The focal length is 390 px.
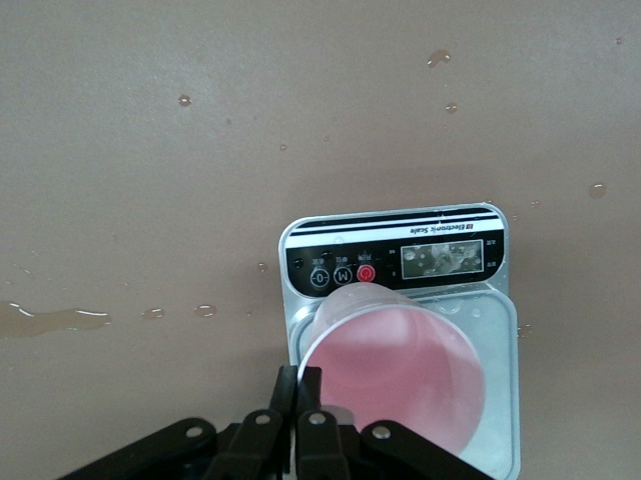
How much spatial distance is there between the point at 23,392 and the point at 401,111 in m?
0.32

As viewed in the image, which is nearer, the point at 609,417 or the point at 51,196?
the point at 51,196

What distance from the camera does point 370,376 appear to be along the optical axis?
227 mm

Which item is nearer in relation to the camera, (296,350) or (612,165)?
(296,350)

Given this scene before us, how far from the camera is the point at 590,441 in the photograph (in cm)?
30.7

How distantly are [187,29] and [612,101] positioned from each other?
0.28 meters

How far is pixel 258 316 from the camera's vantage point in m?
0.27

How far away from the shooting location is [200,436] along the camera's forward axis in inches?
4.22

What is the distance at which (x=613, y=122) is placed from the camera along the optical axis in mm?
266

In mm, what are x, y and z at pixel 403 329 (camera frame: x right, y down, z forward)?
(46, 50, 226)

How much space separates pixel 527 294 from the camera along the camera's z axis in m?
0.28

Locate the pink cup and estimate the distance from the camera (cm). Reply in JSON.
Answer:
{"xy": [393, 372], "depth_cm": 22.4}

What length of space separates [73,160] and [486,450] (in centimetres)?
32.5

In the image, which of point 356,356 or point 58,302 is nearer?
point 356,356

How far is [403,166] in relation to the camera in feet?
0.85

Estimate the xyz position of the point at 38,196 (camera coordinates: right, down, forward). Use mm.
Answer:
(-179, -30, 242)

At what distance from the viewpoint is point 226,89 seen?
24.2cm
